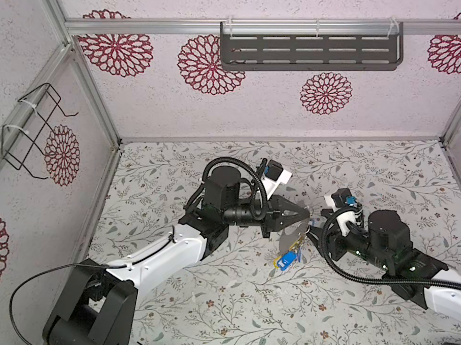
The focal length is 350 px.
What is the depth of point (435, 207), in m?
1.06
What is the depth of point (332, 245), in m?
0.70
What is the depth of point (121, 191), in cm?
110.6
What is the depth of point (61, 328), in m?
0.45
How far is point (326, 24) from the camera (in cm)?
94.2
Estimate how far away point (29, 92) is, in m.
0.82
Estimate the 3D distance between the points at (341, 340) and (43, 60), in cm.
100.9
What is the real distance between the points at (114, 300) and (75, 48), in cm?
81.8
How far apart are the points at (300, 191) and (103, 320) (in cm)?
74.8
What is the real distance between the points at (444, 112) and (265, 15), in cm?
69.8
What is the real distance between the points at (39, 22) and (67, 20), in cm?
7.8
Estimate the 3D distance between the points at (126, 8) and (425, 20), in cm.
80.1
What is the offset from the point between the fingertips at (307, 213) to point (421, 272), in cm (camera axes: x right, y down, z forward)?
17.7, 8.4, -15.2
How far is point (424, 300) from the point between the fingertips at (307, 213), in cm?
27.3
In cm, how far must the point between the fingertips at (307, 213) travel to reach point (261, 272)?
27.4
